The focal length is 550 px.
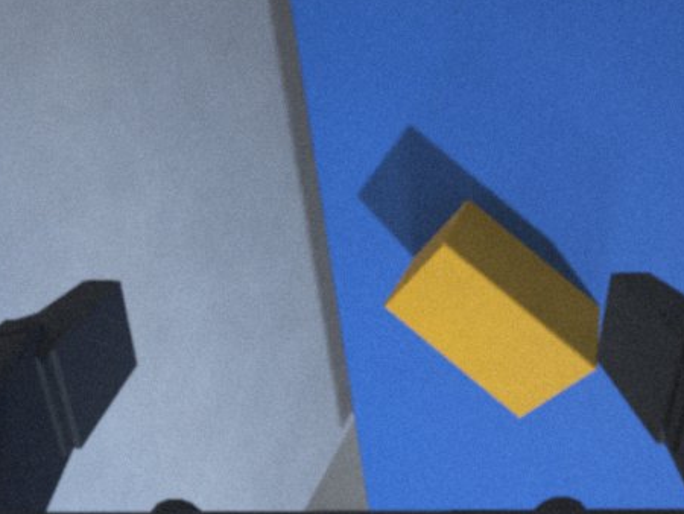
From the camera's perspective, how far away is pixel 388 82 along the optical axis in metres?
0.273

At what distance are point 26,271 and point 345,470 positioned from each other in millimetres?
1292

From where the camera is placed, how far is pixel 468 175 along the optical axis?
0.278m

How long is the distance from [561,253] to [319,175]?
0.138m

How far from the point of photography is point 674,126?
0.231 meters

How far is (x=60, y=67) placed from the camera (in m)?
0.405

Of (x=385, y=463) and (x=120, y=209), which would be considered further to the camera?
(x=120, y=209)

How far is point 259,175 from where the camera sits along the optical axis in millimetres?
652

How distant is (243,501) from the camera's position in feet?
2.232

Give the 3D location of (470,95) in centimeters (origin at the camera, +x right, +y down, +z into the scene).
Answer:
(6.1, -7.7, 25.9)

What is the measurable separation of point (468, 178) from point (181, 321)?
0.367m

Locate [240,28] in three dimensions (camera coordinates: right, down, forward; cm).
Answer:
(-11.0, -24.9, 59.7)

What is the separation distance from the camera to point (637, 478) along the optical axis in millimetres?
323

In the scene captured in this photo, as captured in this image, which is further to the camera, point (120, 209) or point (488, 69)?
point (120, 209)

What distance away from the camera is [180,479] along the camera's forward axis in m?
0.567

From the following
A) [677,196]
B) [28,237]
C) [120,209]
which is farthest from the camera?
[120,209]

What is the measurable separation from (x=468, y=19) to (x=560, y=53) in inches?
1.69
